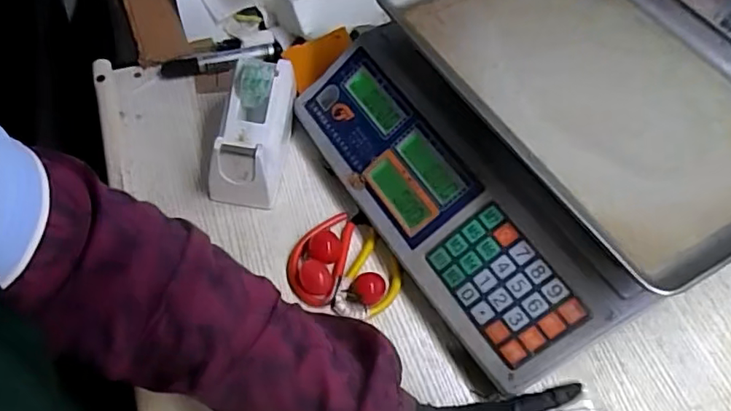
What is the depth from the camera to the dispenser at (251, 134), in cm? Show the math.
Edges: (267, 62), (238, 205)
Actual size across the view ~ 13.7 cm
Size in the image = sqrt((267 - 238)**2 + (205 - 62)**2) = 146 px
Focal length ~ 560 px
Depth = focal length * actual size / size in the image = 560 * 13.7 / 146 = 52.5 cm
